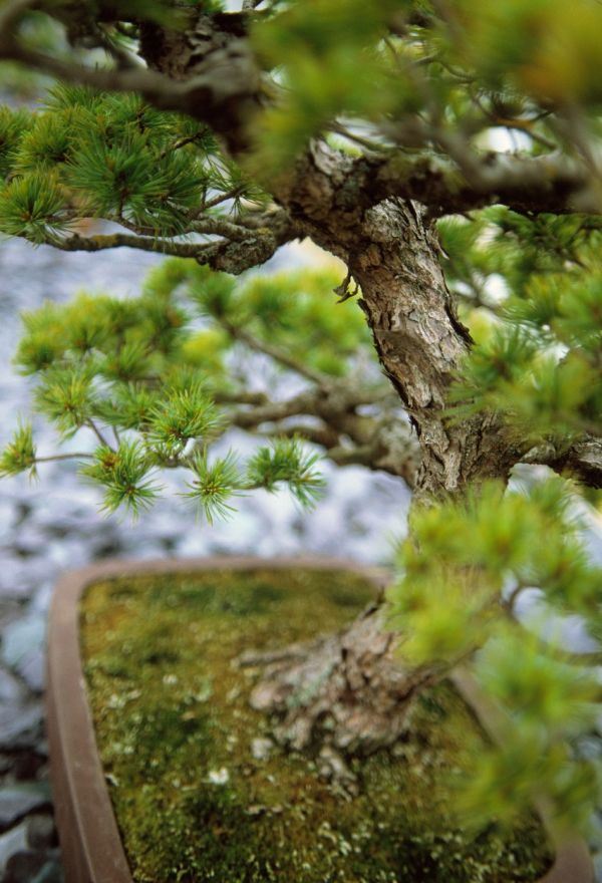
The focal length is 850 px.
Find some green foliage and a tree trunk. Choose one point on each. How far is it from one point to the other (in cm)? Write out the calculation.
Green foliage: pixel (286, 470), depth ≈ 54.5 cm
Tree trunk: pixel (419, 371), depth ≈ 50.2 cm
Difference across the image ≈ 9.9 cm
Depth difference = 54.5 − 50.2 = 4.3 cm
Total distance = √(difference across the image² + depth difference²) = √(9.9² + 4.3²) = 10.8 cm
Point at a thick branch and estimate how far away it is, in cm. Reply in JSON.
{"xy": [201, 252], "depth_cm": 52.2}
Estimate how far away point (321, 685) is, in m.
0.646
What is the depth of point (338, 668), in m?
0.640
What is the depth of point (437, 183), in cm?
42.1
